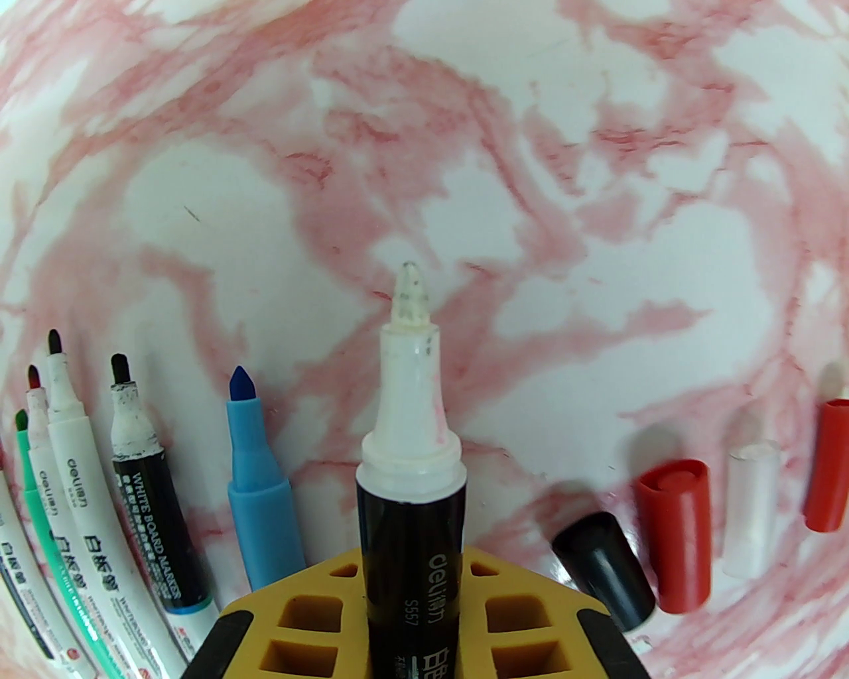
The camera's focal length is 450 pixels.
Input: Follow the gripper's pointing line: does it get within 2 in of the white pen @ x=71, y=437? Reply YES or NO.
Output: NO.
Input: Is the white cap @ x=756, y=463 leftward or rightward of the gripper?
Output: Right.
